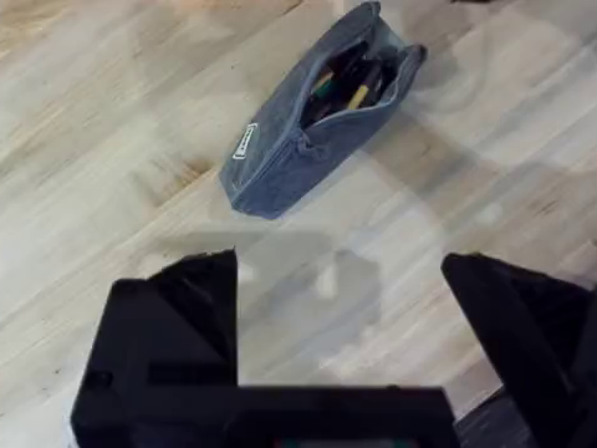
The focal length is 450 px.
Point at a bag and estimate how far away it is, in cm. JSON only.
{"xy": [292, 148], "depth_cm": 38.9}
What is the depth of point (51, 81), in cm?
47.9
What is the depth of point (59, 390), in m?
0.454
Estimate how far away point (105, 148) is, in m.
0.475
